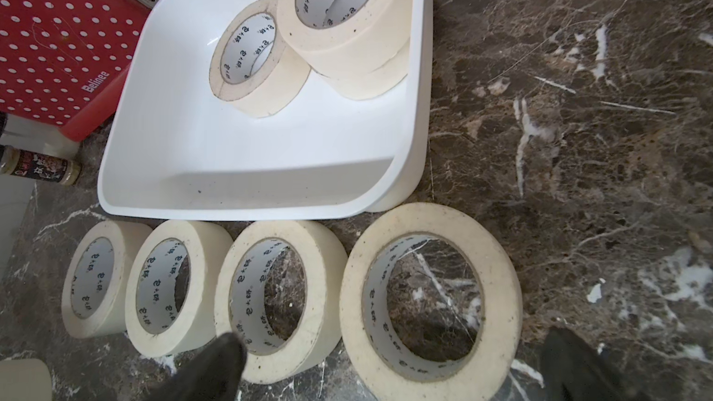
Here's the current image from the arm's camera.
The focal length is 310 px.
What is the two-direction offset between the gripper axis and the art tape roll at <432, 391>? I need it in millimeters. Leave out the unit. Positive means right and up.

(+20, -97)

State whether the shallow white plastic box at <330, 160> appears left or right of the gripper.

left

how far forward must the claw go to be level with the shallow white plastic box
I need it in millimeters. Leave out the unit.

201

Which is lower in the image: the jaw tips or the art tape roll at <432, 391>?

the art tape roll at <432, 391>

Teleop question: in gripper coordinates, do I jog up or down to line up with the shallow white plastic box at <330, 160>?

down

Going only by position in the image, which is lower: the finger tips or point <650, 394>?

point <650, 394>

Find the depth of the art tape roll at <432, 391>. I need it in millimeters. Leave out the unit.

177

